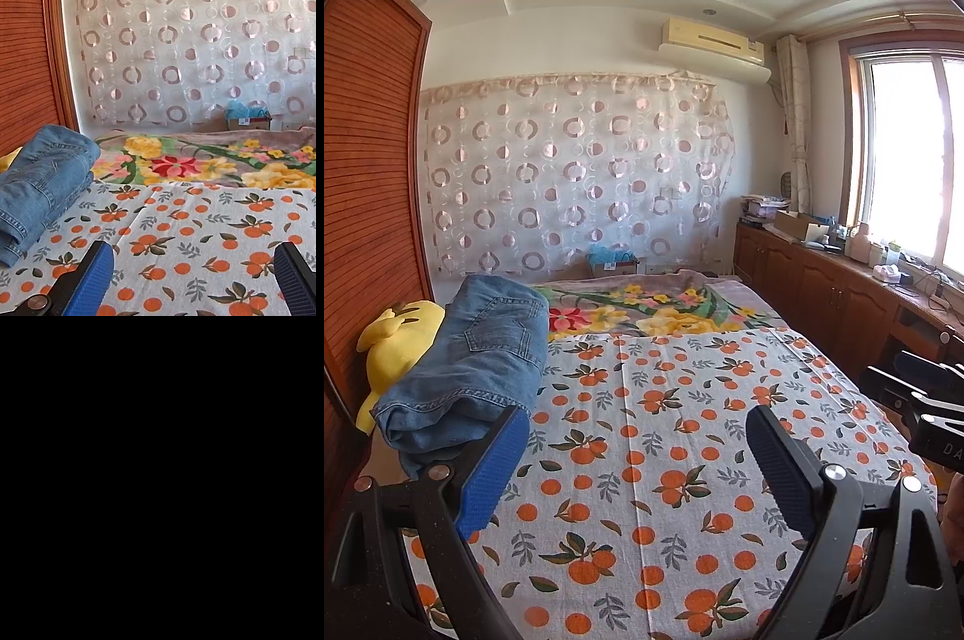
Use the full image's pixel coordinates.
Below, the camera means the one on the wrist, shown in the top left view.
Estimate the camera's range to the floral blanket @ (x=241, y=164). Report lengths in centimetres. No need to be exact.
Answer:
Estimated at 117 centimetres.
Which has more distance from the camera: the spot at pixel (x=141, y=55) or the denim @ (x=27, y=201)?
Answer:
The spot at pixel (x=141, y=55) is farther.
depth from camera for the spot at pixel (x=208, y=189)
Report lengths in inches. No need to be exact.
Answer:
20 inches from the camera.
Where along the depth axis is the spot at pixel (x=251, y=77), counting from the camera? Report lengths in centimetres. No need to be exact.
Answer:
It's roughly 199 centimetres from the lens.
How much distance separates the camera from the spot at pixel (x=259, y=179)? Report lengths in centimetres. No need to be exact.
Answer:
104 centimetres, roughly.
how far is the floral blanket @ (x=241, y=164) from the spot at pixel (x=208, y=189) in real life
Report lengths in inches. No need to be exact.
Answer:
28 inches or so.
